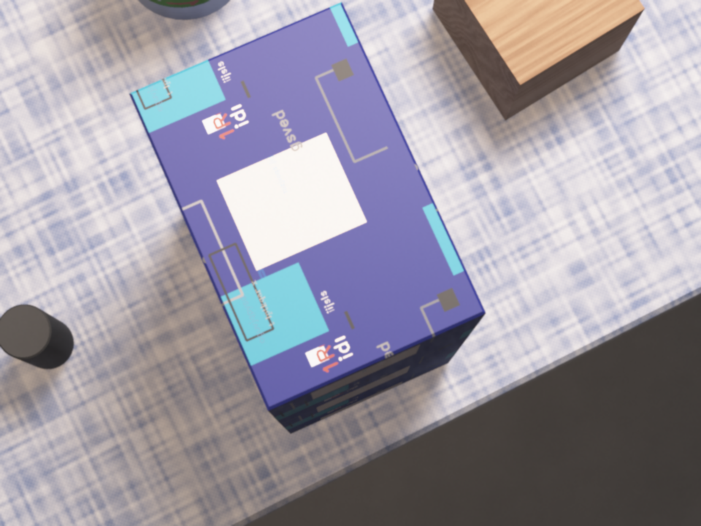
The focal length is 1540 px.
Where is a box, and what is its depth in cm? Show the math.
Location: (311, 218)
Edge pixels: (205, 265), (420, 171)
Apparent span = √((420 − 205)² + (265 − 171)²) = 235 px
Actual span ≈ 6.2 cm
Depth = focal length × actual span ÷ apparent span = 1540 × 6.2 ÷ 235 = 40.6 cm
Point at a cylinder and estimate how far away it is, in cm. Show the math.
Location: (35, 337)
Edge pixels: (25, 361), (45, 312)
Apparent span = √((45 − 25)² + (361 − 312)²) = 53 px
Actual span ≈ 1.8 cm
Depth = focal length × actual span ÷ apparent span = 1540 × 1.8 ÷ 53 = 52.3 cm
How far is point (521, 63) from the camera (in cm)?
52.4
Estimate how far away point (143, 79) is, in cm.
57.5
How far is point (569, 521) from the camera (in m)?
1.257
